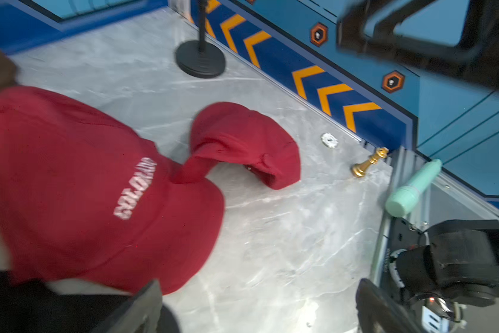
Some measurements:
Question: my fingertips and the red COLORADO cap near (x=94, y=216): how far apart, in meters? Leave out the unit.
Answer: 0.187

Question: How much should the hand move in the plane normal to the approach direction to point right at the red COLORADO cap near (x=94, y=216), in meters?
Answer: left 0.159 and down 0.031

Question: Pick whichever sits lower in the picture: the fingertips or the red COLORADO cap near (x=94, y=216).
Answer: the fingertips

